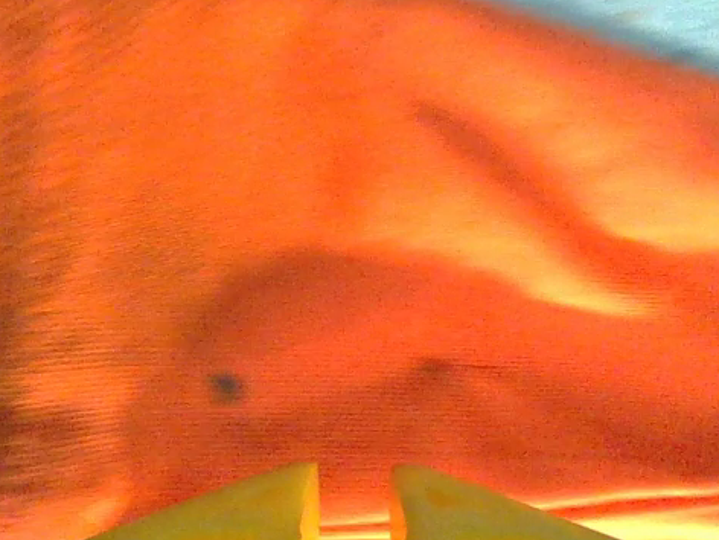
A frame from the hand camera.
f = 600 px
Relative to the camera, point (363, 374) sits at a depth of 14cm.
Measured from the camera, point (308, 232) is 13cm away.
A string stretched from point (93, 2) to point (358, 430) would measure 10cm.
